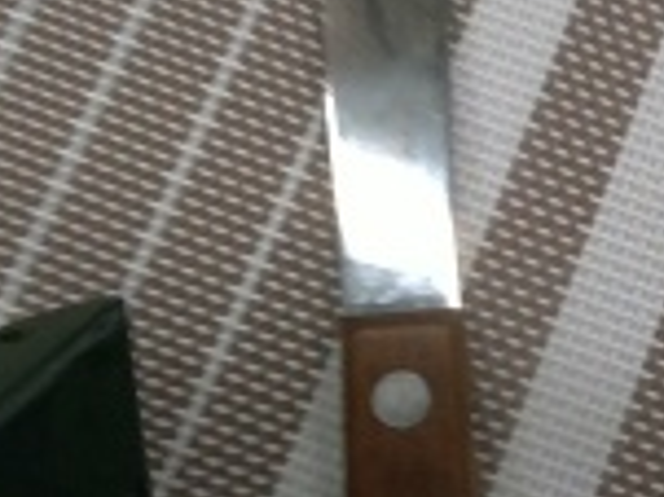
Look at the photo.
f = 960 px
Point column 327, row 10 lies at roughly 0.117 metres from the camera.
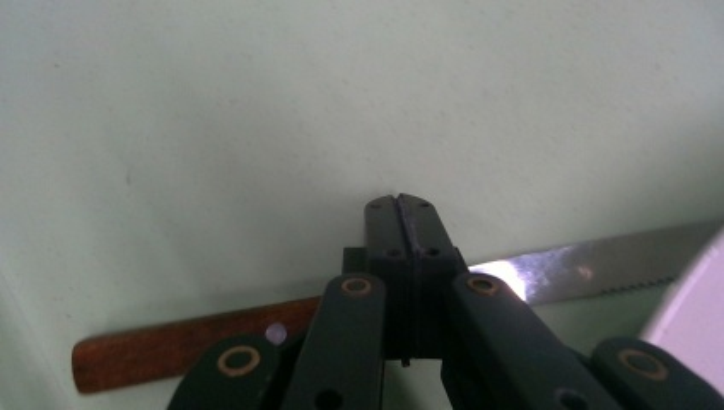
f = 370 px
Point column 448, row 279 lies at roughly 0.075 metres from the camera.
